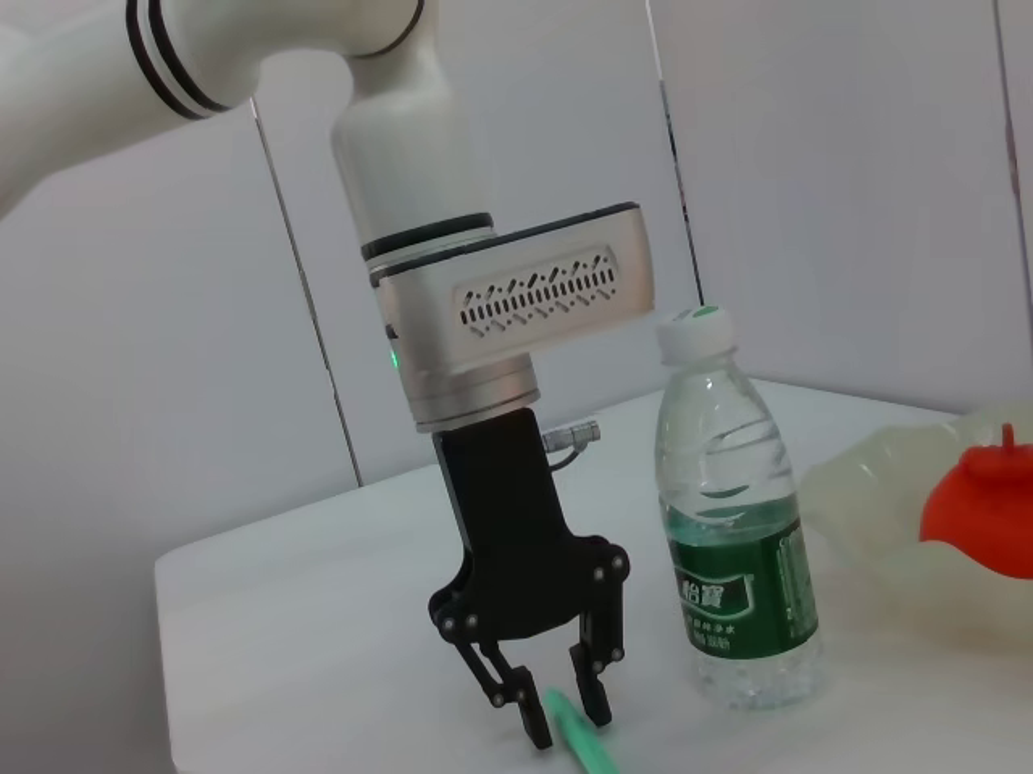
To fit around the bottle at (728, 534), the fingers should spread 5.9 centimetres.
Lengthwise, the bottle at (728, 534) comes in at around 17.7 centimetres.
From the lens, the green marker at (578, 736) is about 42.5 centimetres away.
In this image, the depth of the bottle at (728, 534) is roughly 41.6 centimetres.
